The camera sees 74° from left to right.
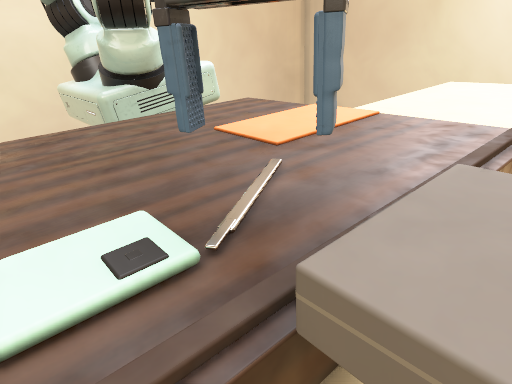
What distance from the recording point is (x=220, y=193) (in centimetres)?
27.5

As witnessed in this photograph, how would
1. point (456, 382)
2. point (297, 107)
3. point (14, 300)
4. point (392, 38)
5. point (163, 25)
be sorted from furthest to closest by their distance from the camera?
1. point (392, 38)
2. point (297, 107)
3. point (163, 25)
4. point (14, 300)
5. point (456, 382)

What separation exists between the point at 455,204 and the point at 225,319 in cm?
10.6

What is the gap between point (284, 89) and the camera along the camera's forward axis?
2301mm

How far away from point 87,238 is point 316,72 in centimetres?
17.3

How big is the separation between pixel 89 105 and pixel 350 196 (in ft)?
2.299

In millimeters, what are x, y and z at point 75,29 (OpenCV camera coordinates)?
(-485, -437, 907)

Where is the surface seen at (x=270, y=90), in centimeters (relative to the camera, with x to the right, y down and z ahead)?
(9.6, -66.9, 222.2)

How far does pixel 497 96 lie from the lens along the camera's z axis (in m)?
0.865

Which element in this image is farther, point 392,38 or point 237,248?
point 392,38

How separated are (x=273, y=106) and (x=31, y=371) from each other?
0.562 meters

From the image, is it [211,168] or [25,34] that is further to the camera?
[25,34]

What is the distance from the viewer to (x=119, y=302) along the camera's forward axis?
0.160 meters

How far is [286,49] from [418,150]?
2071 millimetres

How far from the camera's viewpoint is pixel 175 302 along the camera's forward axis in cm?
16.1

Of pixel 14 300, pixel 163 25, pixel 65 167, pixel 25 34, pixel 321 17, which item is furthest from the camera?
pixel 25 34

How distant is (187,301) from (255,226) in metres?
0.076

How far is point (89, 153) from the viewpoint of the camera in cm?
40.6

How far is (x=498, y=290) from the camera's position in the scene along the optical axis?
93 millimetres

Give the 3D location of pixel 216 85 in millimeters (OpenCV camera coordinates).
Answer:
(-101, -272, 862)

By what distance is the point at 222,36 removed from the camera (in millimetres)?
1882

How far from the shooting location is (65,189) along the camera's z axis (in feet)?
0.992

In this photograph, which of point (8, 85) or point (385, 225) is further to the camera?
point (8, 85)
